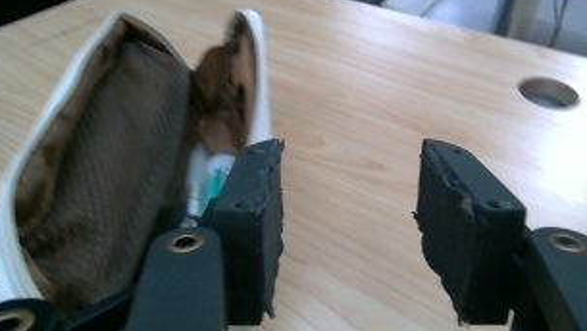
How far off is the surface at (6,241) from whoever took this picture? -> ~141 mm
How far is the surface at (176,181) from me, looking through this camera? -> ~242 mm
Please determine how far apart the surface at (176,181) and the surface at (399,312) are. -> ~141 mm
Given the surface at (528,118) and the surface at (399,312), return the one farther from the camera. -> the surface at (528,118)
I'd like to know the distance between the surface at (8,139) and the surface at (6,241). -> ~243 mm
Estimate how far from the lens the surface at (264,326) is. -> ~220 mm
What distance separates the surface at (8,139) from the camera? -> ~340 mm
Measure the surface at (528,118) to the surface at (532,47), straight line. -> ~129 mm
